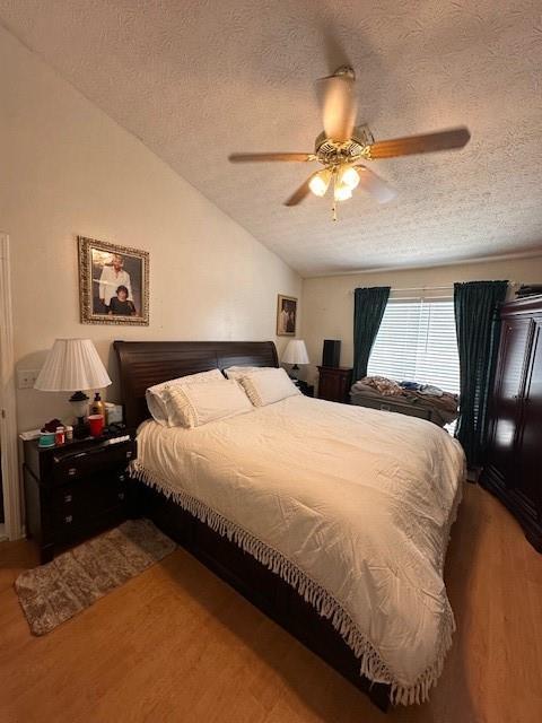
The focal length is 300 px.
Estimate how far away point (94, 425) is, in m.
2.088
